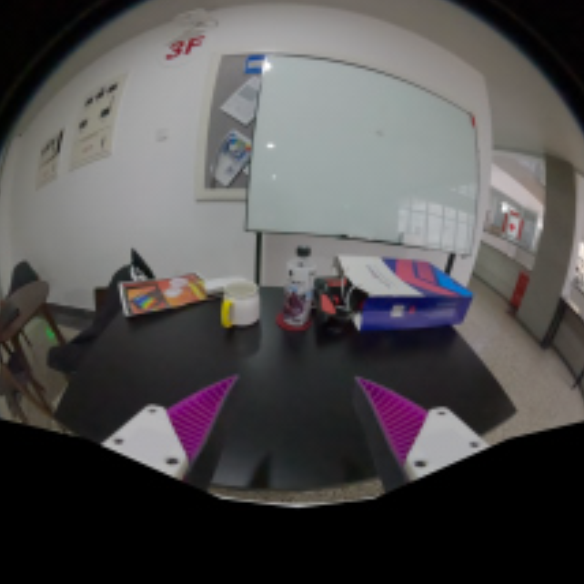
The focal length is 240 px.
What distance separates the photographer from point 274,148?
2.742 feet

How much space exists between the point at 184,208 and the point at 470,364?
5.110 ft

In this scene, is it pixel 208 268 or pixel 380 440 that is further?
pixel 208 268

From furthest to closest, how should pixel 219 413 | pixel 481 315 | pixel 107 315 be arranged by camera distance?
1. pixel 481 315
2. pixel 107 315
3. pixel 219 413

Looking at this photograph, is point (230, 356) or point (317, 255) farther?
point (317, 255)

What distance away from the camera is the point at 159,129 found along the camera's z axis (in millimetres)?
1030

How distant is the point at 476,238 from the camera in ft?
4.864

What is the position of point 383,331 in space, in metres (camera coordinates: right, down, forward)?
(0.237, 0.103, 0.585)

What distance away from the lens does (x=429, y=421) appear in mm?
86

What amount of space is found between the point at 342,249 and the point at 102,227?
172.4 cm

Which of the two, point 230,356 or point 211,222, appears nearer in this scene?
point 230,356

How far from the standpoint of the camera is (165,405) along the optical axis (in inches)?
12.78

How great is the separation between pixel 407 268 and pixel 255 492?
77.1 centimetres

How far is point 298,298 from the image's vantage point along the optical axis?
53.8cm

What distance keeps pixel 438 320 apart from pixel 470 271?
1.543 metres

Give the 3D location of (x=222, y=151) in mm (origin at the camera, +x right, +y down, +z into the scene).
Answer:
(-400, -796, 1143)

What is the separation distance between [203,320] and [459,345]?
695mm

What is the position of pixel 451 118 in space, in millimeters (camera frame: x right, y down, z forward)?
(844, -928, 768)

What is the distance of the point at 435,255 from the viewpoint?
149.4cm

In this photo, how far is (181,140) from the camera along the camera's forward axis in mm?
1093

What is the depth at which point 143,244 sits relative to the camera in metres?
1.360

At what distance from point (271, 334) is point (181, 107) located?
4.717 ft

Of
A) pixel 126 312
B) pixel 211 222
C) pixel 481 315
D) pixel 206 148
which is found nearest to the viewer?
pixel 126 312
